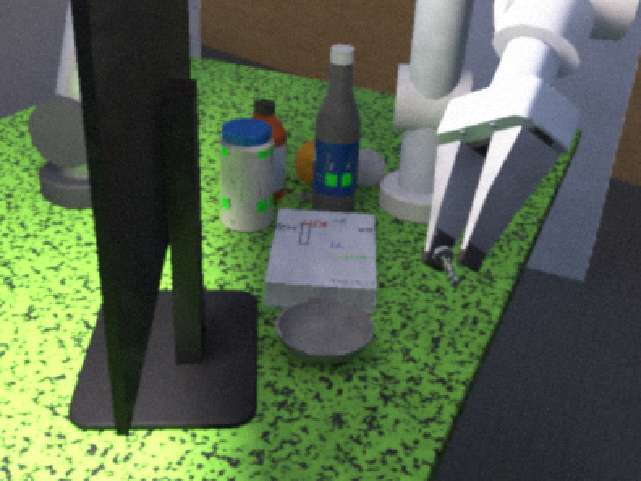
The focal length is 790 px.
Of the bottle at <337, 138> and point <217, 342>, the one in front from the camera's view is point <217, 342>.
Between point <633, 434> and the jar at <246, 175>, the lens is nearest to the jar at <246, 175>.
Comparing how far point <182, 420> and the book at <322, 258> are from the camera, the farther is the book at <322, 258>.
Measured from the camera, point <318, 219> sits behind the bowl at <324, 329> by 16 cm.
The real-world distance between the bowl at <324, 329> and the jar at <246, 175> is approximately 24 cm.
